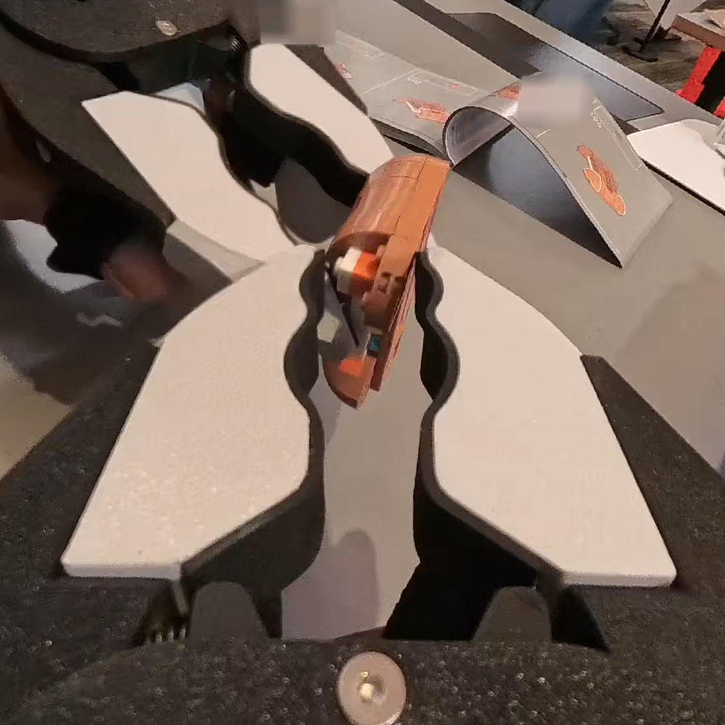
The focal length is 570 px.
Camera-wise, pixel (392, 70) or pixel (122, 563), which is closer?

Pixel (122, 563).

Camera distance of pixel (644, 87)? Round it.

23 inches.

Seen from the camera, which is farther off, pixel (105, 80) or pixel (568, 369)?

Pixel (105, 80).

